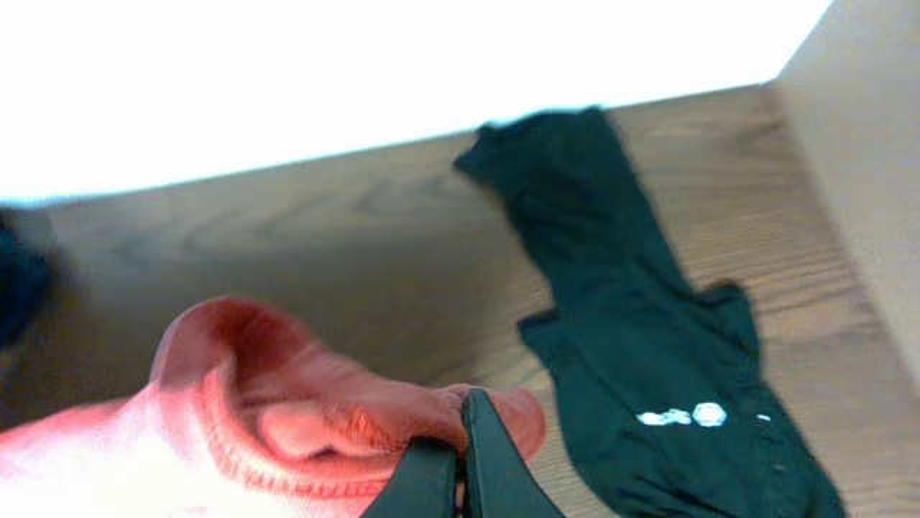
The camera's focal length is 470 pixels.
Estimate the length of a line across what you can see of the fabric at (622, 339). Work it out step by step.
Real size ≈ 23.0 cm
Edge pixels: (550, 373), (738, 286)
Size in pixels = √((738 − 550)² + (373 − 286)²) = 207 px
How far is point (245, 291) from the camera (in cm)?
58.6
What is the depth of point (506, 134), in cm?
60.5
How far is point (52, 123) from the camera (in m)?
0.524
